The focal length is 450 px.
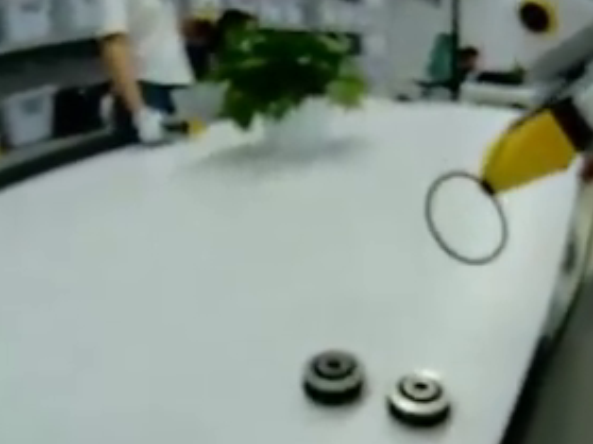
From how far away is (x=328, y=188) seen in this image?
29.52 inches

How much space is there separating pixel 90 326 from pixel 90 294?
7.1 centimetres

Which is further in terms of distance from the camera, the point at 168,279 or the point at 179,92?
the point at 179,92

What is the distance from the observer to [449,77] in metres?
2.073

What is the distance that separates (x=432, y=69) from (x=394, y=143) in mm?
1239

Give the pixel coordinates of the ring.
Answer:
(466, 215)

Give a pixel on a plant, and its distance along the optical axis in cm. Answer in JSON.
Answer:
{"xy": [273, 73], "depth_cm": 90.1}

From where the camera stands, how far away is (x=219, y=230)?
0.602 metres

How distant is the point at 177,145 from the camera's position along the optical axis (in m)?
1.225

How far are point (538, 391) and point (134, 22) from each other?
5.052 feet

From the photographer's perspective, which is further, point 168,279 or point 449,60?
point 449,60

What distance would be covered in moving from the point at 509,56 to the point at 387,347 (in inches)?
206.14

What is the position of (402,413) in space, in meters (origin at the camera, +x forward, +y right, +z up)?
(0.259, 0.066, -0.119)

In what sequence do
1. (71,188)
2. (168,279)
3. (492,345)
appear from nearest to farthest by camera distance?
(492,345) → (168,279) → (71,188)

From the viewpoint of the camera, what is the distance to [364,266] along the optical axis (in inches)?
18.90

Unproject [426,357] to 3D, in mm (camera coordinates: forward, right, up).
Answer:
(328, 100, -104)

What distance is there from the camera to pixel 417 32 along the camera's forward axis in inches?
196.85

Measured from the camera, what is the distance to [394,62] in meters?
5.271

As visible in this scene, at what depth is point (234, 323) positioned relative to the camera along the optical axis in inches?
15.44
